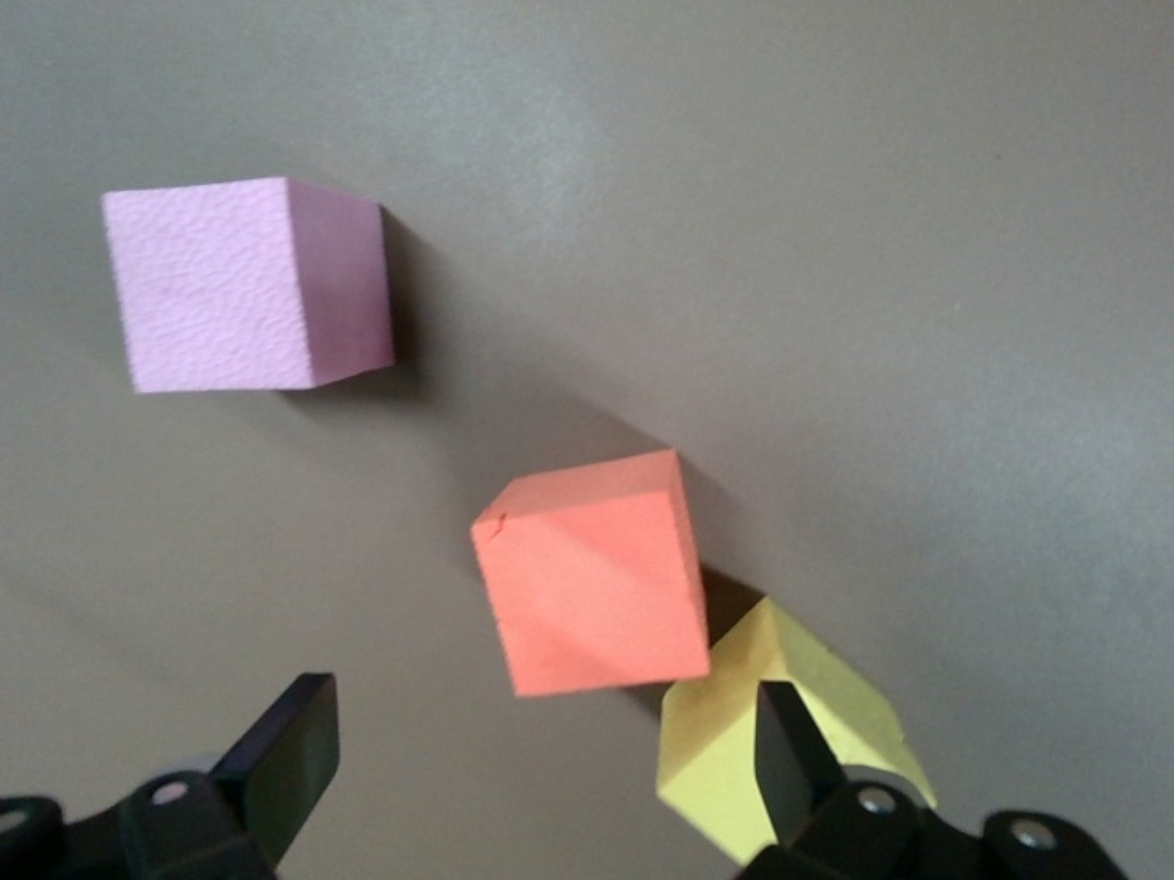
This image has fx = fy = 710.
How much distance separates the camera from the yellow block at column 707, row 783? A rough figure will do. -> 22 centimetres
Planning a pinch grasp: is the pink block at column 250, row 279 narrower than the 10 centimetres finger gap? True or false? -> true
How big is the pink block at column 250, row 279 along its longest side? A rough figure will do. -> 8 centimetres
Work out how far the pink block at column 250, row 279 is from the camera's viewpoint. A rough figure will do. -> 21 centimetres
